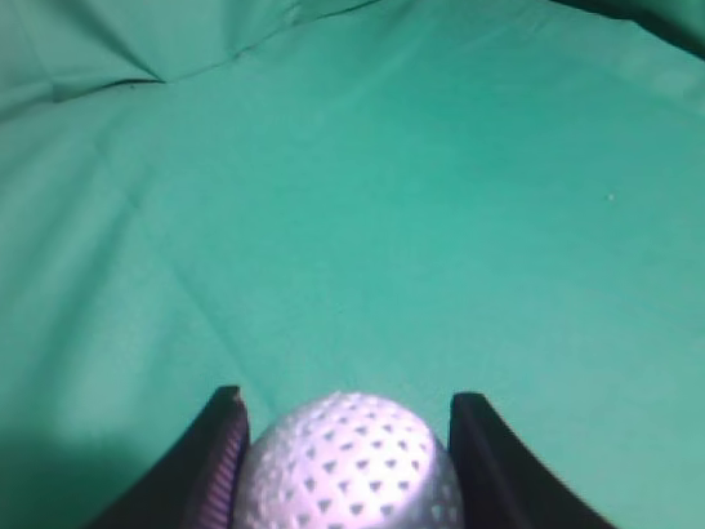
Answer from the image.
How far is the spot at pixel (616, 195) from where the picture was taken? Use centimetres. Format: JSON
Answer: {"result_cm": 32}
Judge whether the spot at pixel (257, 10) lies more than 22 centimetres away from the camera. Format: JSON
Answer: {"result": true}
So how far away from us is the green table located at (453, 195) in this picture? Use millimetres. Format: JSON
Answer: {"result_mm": 325}
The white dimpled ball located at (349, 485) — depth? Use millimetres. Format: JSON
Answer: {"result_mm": 93}
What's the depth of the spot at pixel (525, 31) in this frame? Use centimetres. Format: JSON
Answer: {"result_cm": 44}
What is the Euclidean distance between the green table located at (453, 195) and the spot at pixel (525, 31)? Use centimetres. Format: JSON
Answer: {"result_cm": 18}
